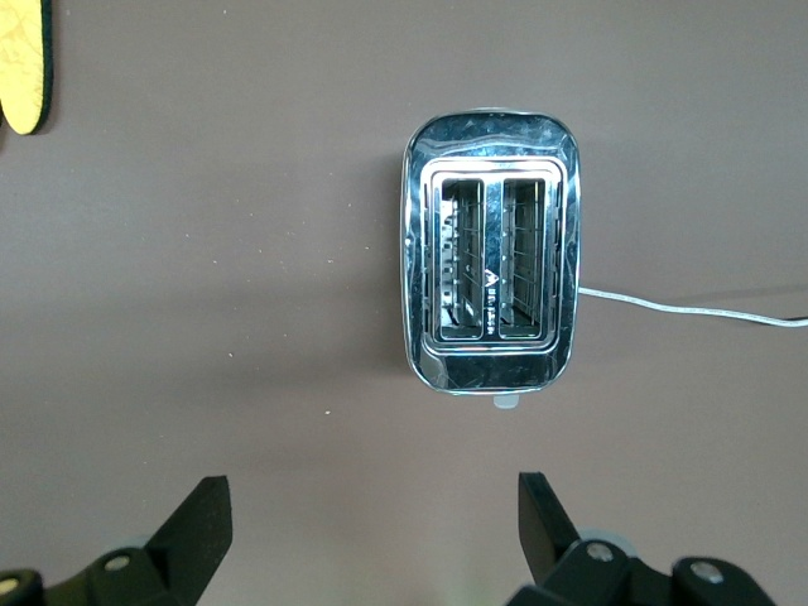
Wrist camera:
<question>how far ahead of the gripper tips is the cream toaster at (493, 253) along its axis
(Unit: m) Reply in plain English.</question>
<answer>Along the tool axis, the cream toaster at (493, 253) sits beyond the tool tip by 0.264 m.</answer>
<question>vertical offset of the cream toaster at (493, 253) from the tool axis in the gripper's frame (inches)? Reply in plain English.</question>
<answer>The TCP, moving up or down in the gripper's own frame to center on the cream toaster at (493, 253), needs to go 2.9 in up.</answer>
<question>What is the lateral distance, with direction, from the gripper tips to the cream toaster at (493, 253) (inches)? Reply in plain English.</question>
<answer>Laterally, the cream toaster at (493, 253) lies away from the gripper tips by 3.4 in to the right.</answer>
